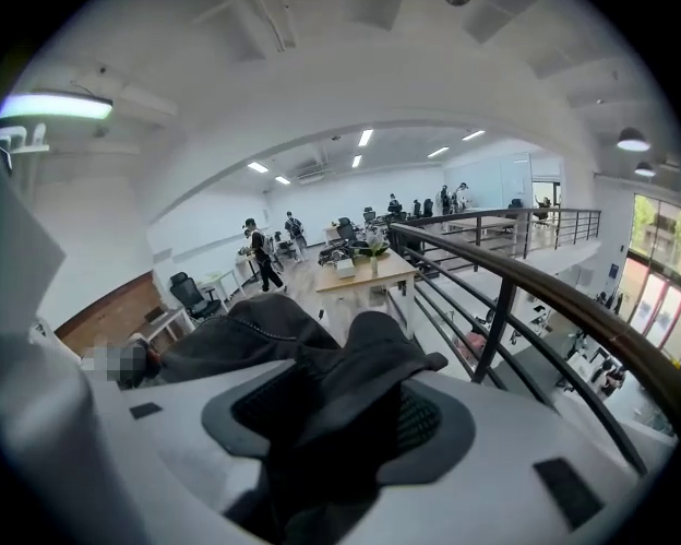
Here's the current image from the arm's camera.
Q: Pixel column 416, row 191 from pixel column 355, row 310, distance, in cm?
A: 619.1 centimeters
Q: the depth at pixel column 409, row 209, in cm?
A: 628.7 centimeters
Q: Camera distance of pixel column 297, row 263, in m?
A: 5.161 meters
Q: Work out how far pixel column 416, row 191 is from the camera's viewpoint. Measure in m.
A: 6.062 meters
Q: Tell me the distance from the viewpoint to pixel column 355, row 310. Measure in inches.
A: 84.0 inches
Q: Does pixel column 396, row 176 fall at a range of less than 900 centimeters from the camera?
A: yes
